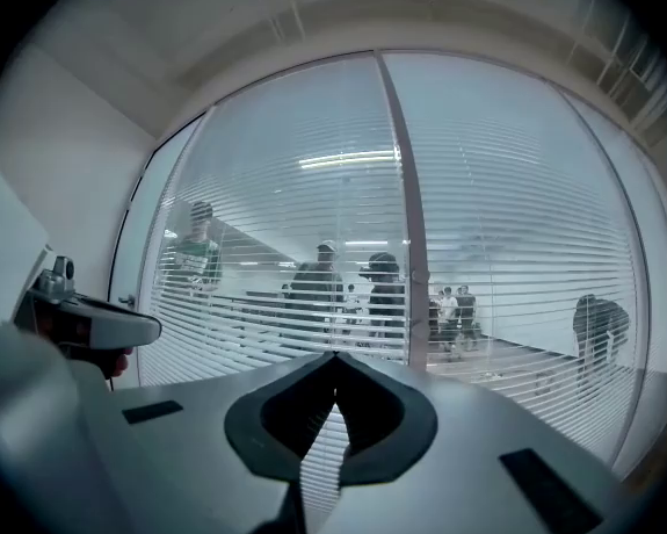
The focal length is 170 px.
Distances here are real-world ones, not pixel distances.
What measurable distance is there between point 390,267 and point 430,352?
0.515 feet

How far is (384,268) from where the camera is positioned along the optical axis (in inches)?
11.85

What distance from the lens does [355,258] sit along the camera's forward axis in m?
0.321

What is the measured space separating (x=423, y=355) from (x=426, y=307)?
0.079 m

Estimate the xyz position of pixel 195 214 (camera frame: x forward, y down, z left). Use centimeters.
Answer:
(50.0, -18.2, 47.8)

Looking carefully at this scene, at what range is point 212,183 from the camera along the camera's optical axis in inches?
20.02

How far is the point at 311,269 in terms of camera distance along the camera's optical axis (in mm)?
340

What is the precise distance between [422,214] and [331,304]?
0.238m

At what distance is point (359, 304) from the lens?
0.301 meters

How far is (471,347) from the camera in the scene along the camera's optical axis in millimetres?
230

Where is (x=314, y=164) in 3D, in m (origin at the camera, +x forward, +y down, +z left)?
(0.400, -0.258, 0.047)

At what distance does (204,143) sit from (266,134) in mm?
442

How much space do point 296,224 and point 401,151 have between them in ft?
0.961

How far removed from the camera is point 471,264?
0.257m

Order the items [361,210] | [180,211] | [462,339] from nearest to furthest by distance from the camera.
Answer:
[462,339] < [361,210] < [180,211]

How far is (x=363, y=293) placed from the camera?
303 millimetres

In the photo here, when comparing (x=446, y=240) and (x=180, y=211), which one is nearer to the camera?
(x=446, y=240)

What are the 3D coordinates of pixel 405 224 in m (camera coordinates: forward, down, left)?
(0.306, -0.078, -0.133)

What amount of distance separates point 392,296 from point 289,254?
0.723 feet

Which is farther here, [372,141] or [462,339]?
[372,141]

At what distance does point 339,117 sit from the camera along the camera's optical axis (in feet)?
1.378

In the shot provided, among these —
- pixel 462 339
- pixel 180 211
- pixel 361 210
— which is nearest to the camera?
pixel 462 339
